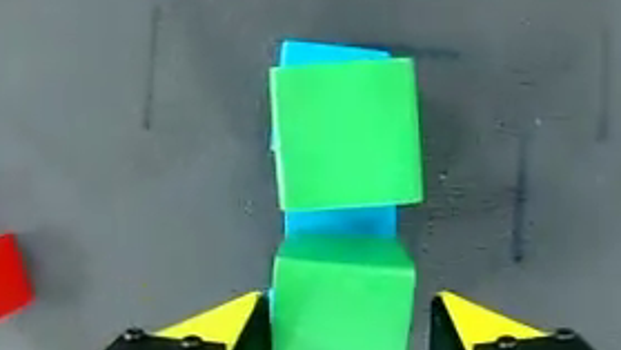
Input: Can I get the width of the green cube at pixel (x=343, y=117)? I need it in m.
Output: Looks like 0.028 m.
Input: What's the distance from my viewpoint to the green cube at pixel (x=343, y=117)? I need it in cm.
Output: It's 9.3 cm away.
